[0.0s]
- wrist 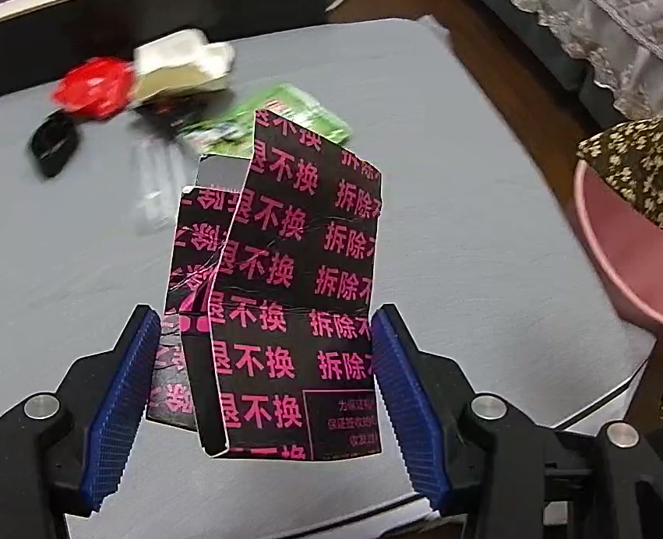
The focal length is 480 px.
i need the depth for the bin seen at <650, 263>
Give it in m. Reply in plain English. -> The bin seen at <650, 263> lies at roughly 0.558 m from the camera.
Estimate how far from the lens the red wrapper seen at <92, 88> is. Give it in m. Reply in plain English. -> The red wrapper seen at <92, 88> sits 0.395 m from the camera.
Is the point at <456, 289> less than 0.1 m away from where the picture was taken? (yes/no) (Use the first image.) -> No
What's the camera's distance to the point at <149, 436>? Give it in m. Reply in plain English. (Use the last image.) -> Looking through the camera, the point at <149, 436> is about 0.277 m away.
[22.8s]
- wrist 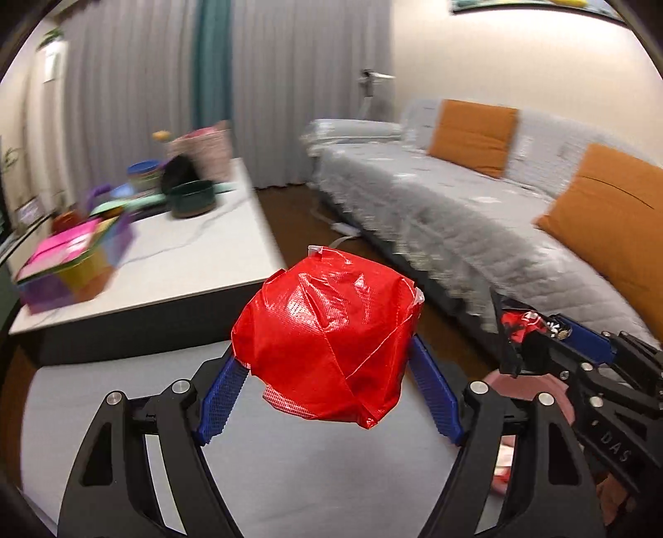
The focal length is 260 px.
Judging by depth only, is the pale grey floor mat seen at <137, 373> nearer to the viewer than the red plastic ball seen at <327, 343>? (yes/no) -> No
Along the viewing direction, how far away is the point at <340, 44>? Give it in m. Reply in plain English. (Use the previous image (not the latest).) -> The z-distance from the camera to the point at <340, 44> is 0.469 m.
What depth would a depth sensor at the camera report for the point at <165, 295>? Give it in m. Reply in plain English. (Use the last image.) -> In camera coordinates, the point at <165, 295> has a depth of 0.292 m.
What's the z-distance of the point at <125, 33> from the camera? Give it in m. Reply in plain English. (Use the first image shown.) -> The distance from the camera to the point at <125, 33> is 0.420 m.
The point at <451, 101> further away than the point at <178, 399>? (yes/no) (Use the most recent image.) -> Yes
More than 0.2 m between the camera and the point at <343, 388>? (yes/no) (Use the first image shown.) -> No
